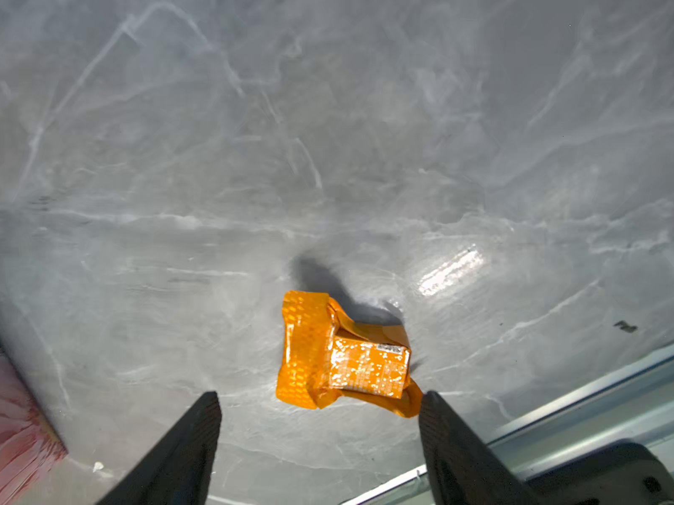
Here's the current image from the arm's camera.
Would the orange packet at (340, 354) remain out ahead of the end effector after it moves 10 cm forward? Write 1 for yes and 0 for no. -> 0
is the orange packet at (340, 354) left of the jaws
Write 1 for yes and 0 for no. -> 0
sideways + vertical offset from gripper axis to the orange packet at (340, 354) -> right by 1.3 cm; down by 3.1 cm
